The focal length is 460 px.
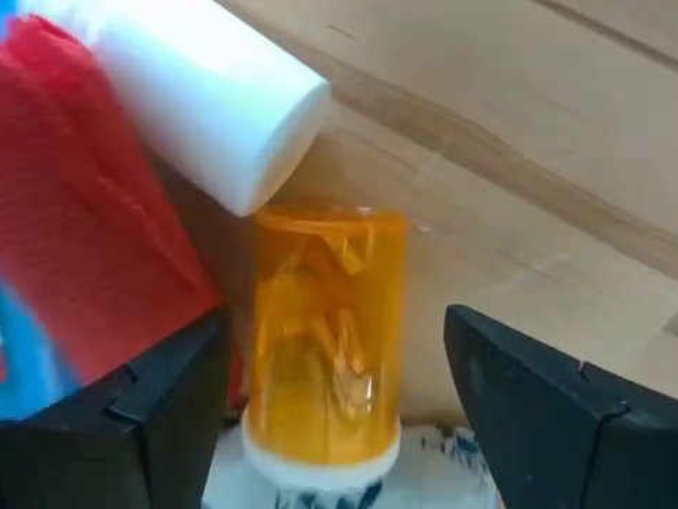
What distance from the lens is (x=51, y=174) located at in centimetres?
9.0

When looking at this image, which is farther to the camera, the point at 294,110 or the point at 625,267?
the point at 625,267

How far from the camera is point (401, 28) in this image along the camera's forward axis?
0.12 meters

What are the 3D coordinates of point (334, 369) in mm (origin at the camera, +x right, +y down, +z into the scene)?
(-1, 28, 114)

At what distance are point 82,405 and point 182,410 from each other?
0.02 metres

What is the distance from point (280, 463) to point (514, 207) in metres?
0.09

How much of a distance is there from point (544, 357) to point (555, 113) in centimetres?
7.3

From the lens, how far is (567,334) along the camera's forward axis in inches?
5.50

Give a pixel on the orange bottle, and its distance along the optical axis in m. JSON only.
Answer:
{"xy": [326, 340], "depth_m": 0.114}

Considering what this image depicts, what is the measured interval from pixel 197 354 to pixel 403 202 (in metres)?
0.08

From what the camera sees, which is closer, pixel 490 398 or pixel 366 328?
pixel 490 398

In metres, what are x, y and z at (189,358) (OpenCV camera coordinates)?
(-0.025, 0.017, 0.075)

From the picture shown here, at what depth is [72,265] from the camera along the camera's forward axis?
100mm

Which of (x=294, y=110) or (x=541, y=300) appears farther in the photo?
(x=541, y=300)

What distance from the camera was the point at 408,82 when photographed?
0.13m

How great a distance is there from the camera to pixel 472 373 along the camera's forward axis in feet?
0.31

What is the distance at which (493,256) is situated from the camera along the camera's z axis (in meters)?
0.14

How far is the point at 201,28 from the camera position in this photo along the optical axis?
9.8 centimetres
